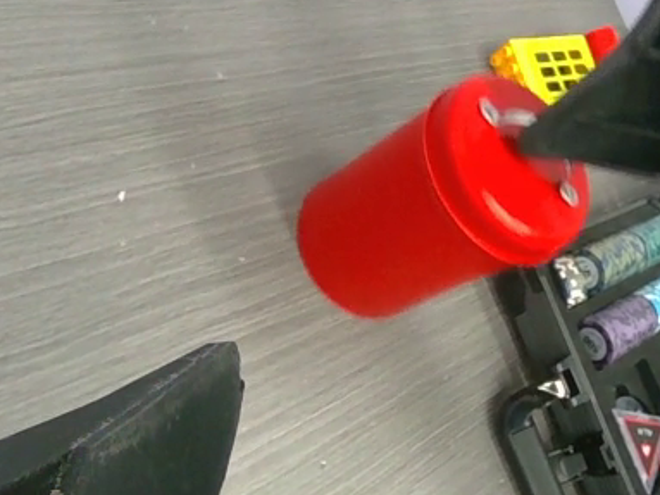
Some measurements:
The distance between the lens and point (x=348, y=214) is 448 mm.
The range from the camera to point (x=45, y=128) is 434 mm.
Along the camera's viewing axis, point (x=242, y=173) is 490 mm out.
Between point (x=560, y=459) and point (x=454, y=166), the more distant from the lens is point (x=560, y=459).
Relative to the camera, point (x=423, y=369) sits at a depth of 515 mm.
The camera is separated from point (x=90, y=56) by 461 mm.
